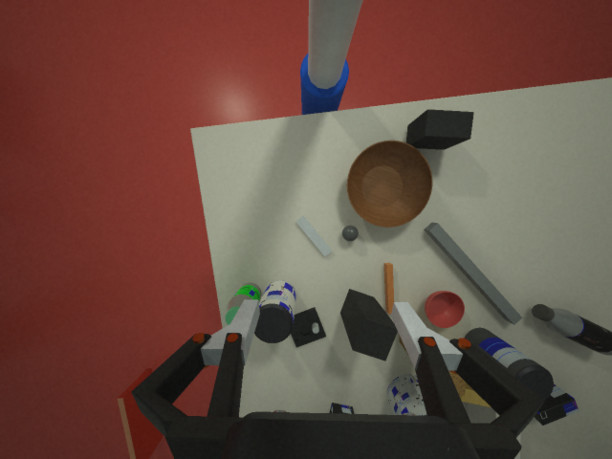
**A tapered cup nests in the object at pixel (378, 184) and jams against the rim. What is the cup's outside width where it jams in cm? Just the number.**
15.2

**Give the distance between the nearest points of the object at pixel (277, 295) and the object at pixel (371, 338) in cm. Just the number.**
9.9

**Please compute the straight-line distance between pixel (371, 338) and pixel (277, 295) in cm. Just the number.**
16.4

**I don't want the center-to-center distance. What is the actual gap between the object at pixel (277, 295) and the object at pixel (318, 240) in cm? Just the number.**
9.1

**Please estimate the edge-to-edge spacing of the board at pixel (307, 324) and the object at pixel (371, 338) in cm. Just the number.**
4.5

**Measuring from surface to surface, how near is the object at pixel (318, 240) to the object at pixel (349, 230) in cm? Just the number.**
3.4

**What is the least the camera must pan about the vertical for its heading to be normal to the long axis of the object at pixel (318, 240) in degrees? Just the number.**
50

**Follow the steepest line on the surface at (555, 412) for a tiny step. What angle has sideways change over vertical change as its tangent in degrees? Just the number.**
89

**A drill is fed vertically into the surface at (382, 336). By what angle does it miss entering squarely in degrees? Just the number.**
0

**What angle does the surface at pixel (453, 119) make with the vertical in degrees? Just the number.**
90

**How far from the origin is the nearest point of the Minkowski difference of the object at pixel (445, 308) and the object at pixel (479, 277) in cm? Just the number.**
4.6

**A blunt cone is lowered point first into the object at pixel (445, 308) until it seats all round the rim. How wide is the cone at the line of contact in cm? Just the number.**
7.3

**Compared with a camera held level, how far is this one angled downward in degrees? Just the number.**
84

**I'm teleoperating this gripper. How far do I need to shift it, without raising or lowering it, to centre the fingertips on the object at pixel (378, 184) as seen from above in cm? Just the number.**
17.3

